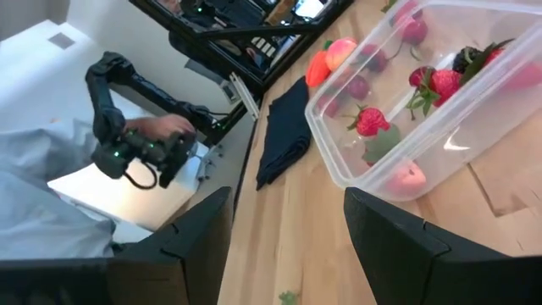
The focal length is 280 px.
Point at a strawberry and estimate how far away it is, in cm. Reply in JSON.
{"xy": [369, 122], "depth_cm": 28.7}
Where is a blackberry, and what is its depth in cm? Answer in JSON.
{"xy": [461, 63], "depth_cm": 22.7}
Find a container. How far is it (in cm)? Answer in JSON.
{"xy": [446, 136], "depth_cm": 18.1}
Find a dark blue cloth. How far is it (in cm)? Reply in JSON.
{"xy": [286, 144], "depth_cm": 46.2}
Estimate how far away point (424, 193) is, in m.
0.221
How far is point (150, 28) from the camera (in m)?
3.701
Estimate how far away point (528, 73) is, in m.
0.163
